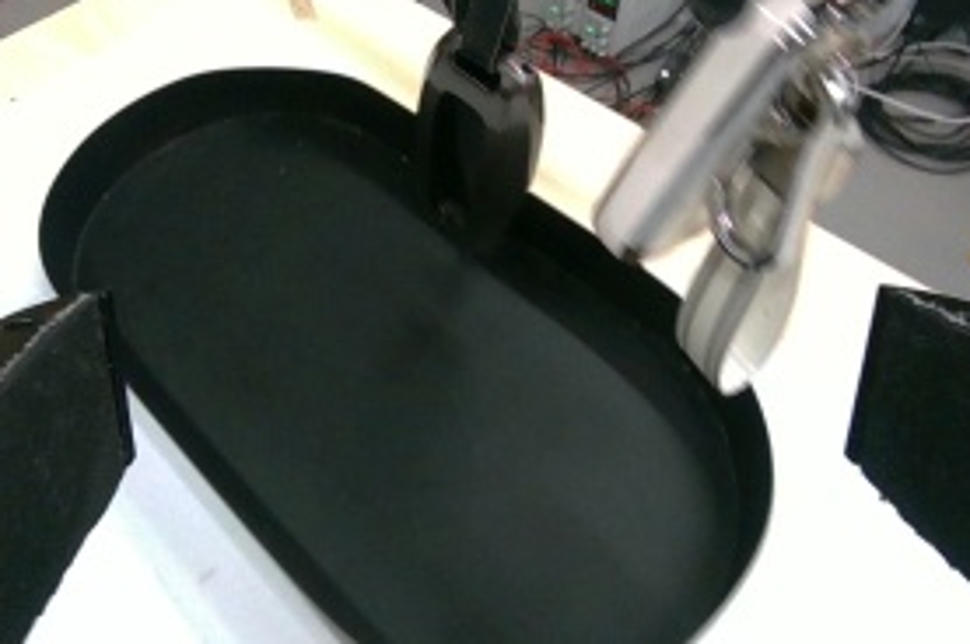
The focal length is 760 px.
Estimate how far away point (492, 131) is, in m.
0.242
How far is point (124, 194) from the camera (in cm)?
34.0
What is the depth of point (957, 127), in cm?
119.4
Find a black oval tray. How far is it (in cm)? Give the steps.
Position in the image: (439, 407)
Endpoints: (250, 527), (559, 217)
Apparent size = √((559 − 250)² + (527 − 217)²) = 438 px
Physical size ≈ 15.4 cm
Depth = focal length × physical size / apparent size = 760 × 15.4 / 438 = 26.7 cm
